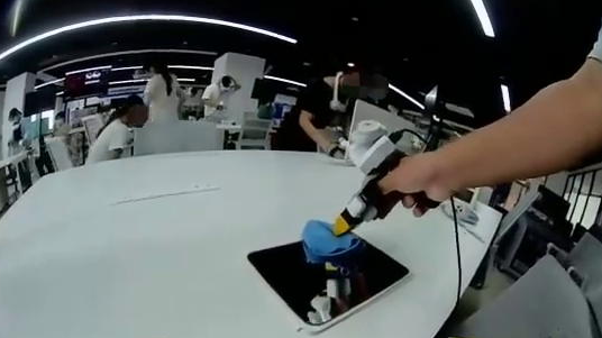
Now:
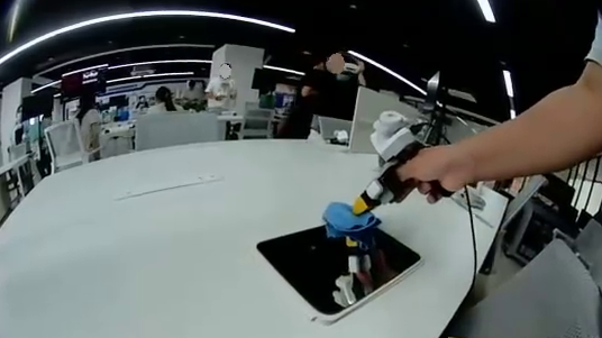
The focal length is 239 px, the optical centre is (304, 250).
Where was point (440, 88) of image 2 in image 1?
[438, 102]
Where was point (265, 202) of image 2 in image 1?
[258, 213]
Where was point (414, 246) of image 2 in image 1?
[403, 260]
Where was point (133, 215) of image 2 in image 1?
[128, 220]
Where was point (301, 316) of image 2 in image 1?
[289, 326]
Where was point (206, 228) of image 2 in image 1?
[199, 237]
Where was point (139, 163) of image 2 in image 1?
[136, 168]
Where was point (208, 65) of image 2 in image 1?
[209, 73]
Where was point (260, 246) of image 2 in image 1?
[250, 256]
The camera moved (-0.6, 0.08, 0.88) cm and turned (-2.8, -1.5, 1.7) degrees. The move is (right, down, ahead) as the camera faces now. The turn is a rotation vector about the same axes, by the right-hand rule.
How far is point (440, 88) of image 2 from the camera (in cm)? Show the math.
Match in image 1: (438, 102)
Lens distortion: too large to triangulate
Depth ≈ 173.3 cm
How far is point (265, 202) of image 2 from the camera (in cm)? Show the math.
Match in image 1: (258, 213)
Lens distortion: small
Corrected for the turn = (258, 213) rotated by (2.8, 1.5, -1.7) degrees = (263, 202)
Shift in x = 263 - 265 = -2 px, too small to triangulate
Depth ≈ 50.6 cm
